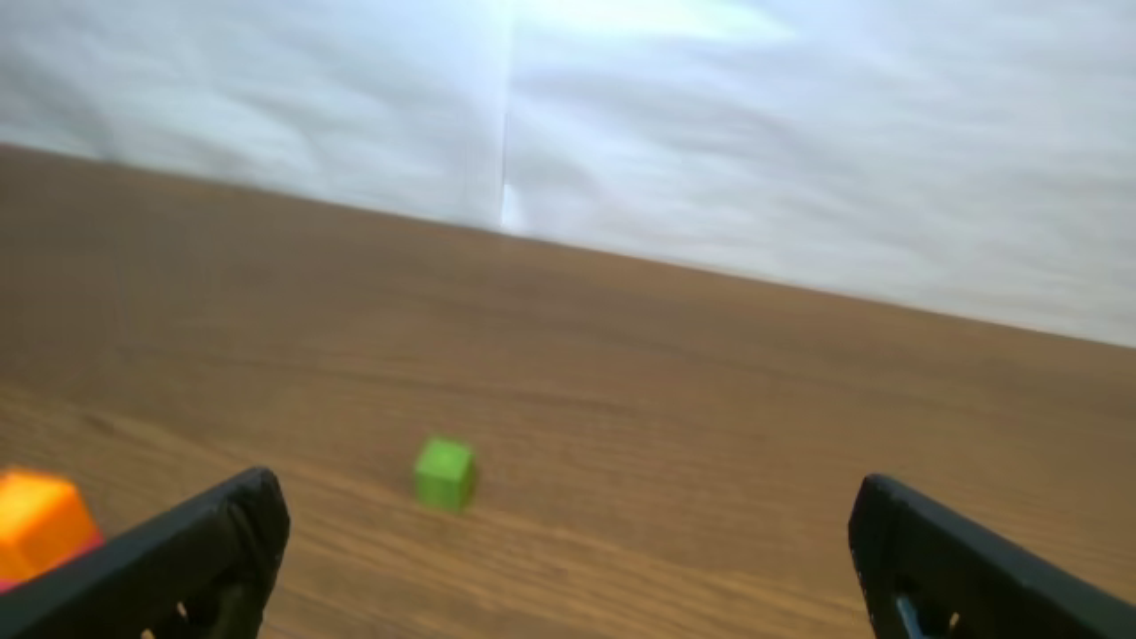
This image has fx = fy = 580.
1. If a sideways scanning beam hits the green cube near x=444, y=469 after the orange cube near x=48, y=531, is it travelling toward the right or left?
Right.
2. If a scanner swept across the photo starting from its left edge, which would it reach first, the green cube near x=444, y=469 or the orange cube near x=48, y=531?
The orange cube.
